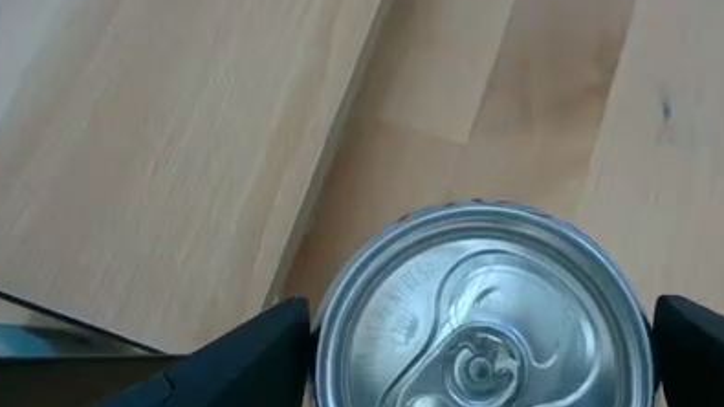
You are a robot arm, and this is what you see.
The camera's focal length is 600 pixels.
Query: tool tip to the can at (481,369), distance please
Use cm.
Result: 1.4 centimeters.
